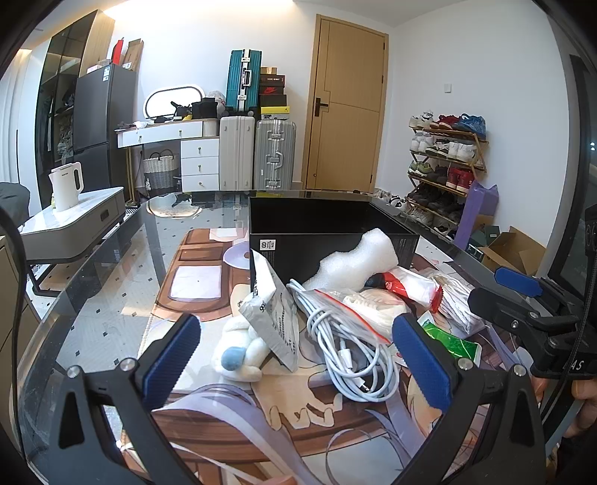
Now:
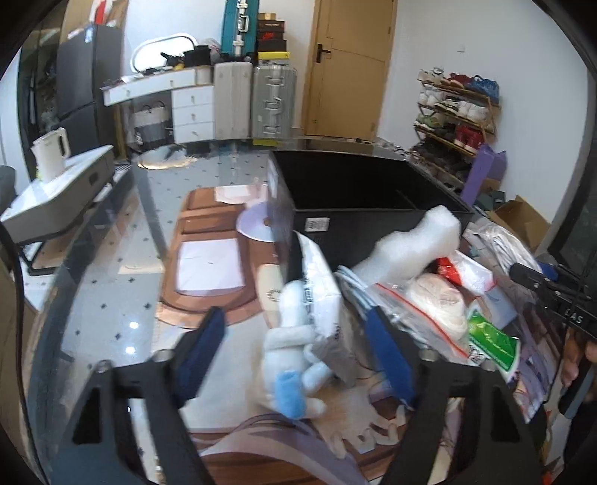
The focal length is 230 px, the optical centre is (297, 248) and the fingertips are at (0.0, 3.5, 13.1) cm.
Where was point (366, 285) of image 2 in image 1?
[304, 289]
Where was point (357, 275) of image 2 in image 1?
[301, 284]
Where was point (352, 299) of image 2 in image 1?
[301, 307]
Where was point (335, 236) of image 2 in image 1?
[283, 255]
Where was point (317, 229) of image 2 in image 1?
[268, 248]
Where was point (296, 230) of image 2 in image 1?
[252, 248]
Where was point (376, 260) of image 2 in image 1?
[320, 274]
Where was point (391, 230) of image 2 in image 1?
[333, 251]
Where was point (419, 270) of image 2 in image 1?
[358, 282]
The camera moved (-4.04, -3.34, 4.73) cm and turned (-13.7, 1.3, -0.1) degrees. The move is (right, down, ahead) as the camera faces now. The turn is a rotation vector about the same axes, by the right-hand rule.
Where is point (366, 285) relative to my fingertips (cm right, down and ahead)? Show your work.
In image 1: (304, 289)
Lens distortion: small
With the camera's turn undone = (304, 289) rotated by (13.7, -1.3, 0.1) degrees = (299, 234)
Parallax in x = 299 - 366 = -67 px
Pixels from centre = 299 - 297 = 2 px
Depth = (focal length × move right - pixels from centre × move ahead) / parallax = (230 × (-4.04) - 2 × 4.73) / (-67) = (-929.2 - 9.46) / (-67) = -938.66 / (-67) = 14.0 cm
Right of the camera ≈ 4.4 cm
Down from the camera ≈ 2.4 cm
From the fingertips = (right, down, depth) - fingertips = (4.4, 2.4, 14.0) - (0.0, 3.5, 13.1) = (4.4, -1.1, 0.9) cm
Between the fingers? maybe
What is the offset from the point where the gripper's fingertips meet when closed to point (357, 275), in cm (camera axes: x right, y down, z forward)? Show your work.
In image 1: (301, 284)
Lens distortion: small
With the camera's turn undone = (301, 284) rotated by (13.7, -1.3, 0.1) degrees = (296, 229)
Parallax in x = 296 - 357 = -61 px
Pixels from centre = 296 - 297 = -1 px
Depth = (focal length × move right - pixels from centre × move ahead) / parallax = (230 × (-4.04) - (-1) × 4.73) / (-61) = (-929.2 - (-4.73)) / (-61) = -924.47 / (-61) = 15.2 cm
Right of the camera = (x - centre x) × depth / focal length = (357 - 297) × 15.2 / 230 = 4.0 cm
Down from the camera = (y - centre y) × depth / focal length = (275 - 248) × 15.2 / 230 = 1.8 cm
From the fingertips = (right, down, depth) - fingertips = (4.0, 1.8, 15.2) - (0.0, 3.5, 13.1) = (4.0, -1.7, 2.1) cm
Between the fingers? no
